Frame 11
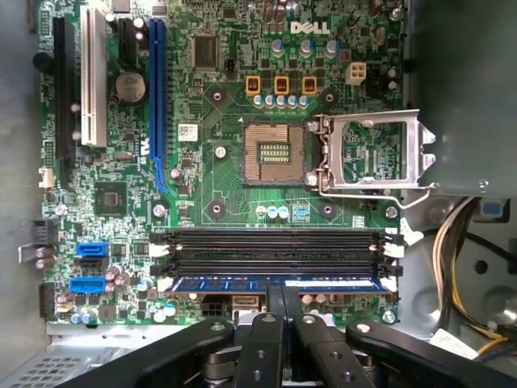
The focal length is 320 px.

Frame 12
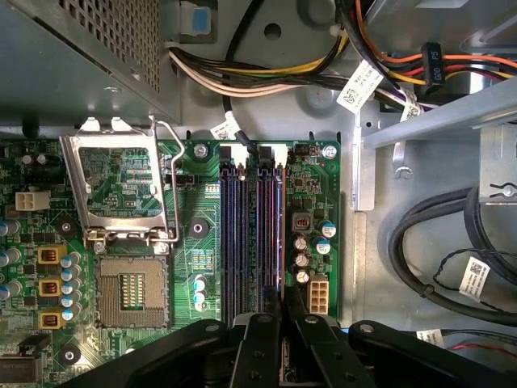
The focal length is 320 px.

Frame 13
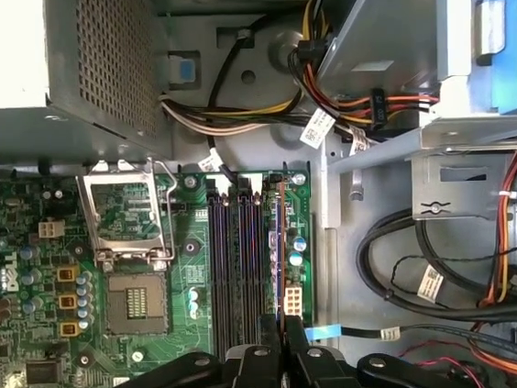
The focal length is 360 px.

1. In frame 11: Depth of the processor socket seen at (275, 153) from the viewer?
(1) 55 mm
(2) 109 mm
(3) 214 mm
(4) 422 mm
3
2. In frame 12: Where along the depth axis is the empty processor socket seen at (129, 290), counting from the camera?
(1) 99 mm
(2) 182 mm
2
